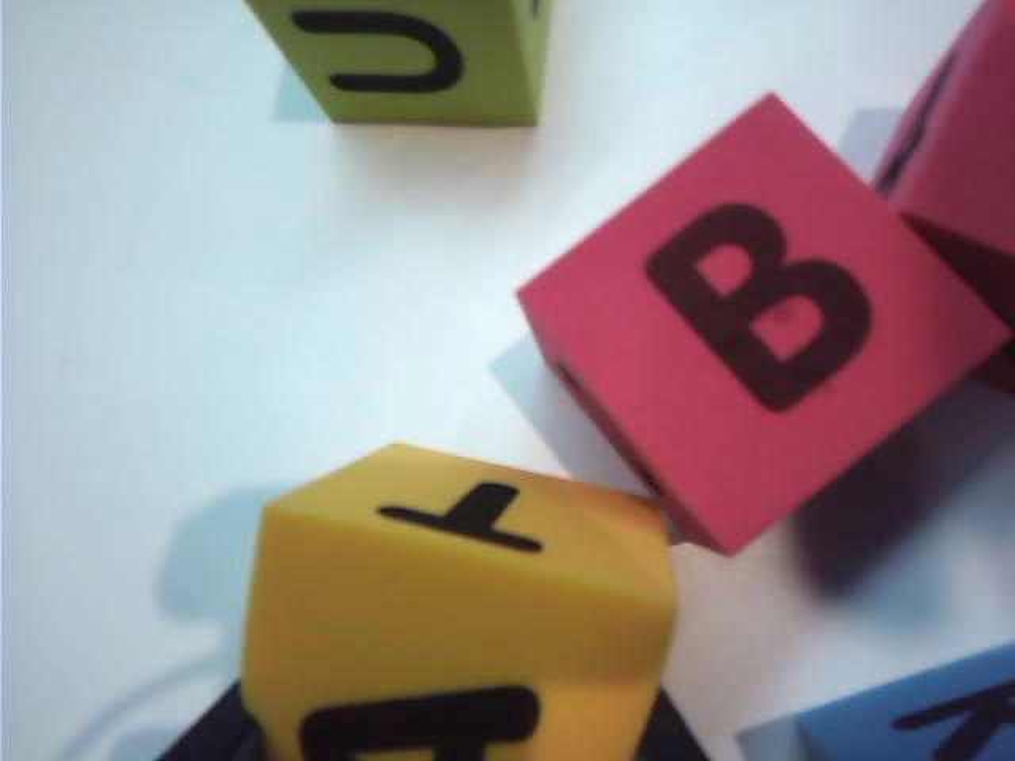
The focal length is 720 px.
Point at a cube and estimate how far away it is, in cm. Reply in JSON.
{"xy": [460, 612], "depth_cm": 7.9}
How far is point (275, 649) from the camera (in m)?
0.080
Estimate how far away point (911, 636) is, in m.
0.139
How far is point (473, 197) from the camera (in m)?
0.167
